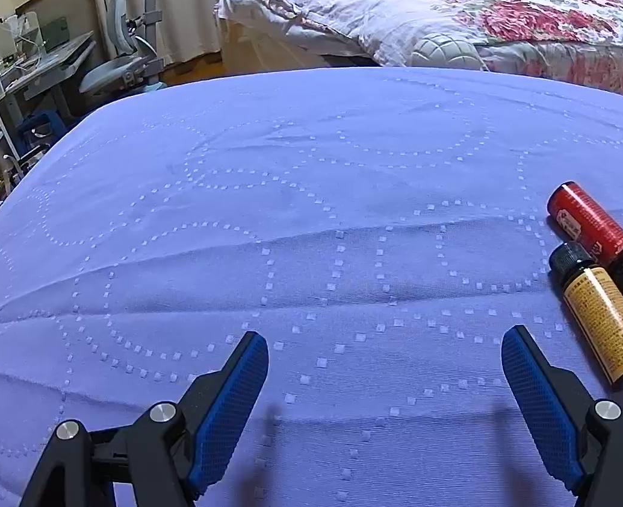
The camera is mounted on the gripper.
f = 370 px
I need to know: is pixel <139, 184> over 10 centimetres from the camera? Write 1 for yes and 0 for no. 1
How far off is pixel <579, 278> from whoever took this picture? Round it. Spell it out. Thirteen centimetres.
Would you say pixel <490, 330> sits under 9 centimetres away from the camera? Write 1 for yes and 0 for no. 0
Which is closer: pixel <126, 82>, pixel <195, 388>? Pixel <195, 388>.
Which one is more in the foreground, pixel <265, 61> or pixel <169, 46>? Pixel <265, 61>.
